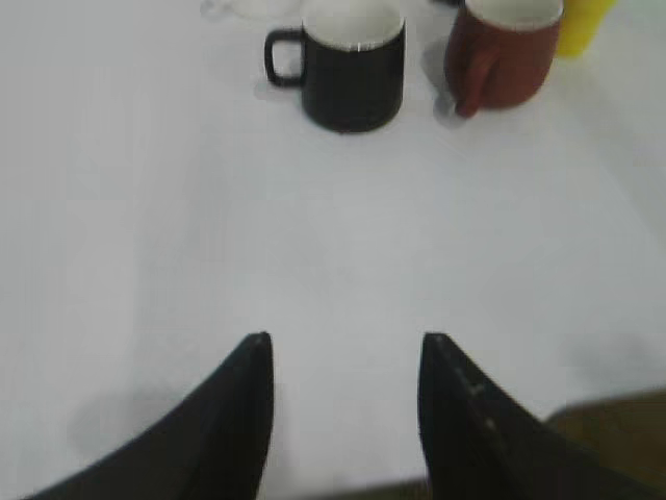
camera to the spot at pixel (220,251) distance pls
Answer in cm.
36.5 cm
How much distance lies between the spot at pixel (220,251) and the spot at pixel (335,451), point to point? Answer in cm.
15.7 cm
camera to the spot at pixel (79,45) distance pls
Answer in cm.
51.4 cm
How much deeper does the spot at pixel (390,240) sit in the image than the spot at pixel (335,451)? Answer in cm.
8.4 cm
Which one is closer to the lens, the spot at pixel (116,302) or the spot at pixel (378,78), in this image?
the spot at pixel (116,302)
Next, the distance between the spot at pixel (79,45) and the spot at pixel (390,240). Answer in cm.
38.0 cm
Based on this photo, what's the distance between the spot at pixel (284,213) and the spot at pixel (378,78)? Answer in cm.
12.9 cm
